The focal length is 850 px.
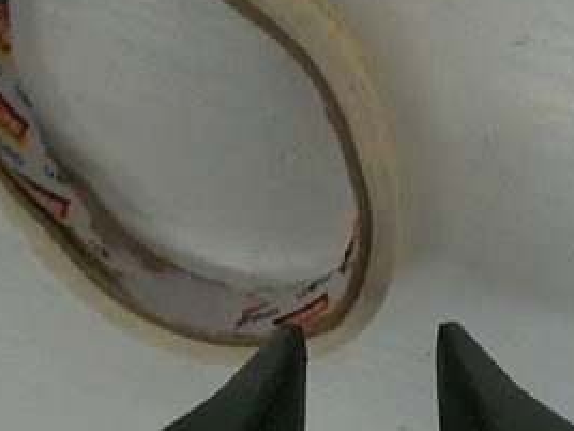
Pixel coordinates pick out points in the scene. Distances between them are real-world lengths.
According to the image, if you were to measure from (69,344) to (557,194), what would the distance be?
0.12m

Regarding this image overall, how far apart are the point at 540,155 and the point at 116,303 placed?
91mm

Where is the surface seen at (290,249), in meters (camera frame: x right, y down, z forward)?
(0.001, 0.008, 0.186)

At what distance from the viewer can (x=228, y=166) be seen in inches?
7.01

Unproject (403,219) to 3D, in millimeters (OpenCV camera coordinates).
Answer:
(25, 1, 179)

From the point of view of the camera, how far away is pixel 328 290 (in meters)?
0.17

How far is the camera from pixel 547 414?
0.10m

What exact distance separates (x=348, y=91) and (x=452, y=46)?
33 millimetres

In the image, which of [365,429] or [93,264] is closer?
[93,264]

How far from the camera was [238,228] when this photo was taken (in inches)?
7.27

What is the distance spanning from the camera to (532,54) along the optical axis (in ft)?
0.52

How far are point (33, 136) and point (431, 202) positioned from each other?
3.23 inches

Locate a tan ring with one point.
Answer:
(373, 157)

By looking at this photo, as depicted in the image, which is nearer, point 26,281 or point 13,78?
point 13,78

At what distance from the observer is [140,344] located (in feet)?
0.67

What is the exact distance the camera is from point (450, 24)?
0.16m

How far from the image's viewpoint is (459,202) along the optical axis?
0.574 feet
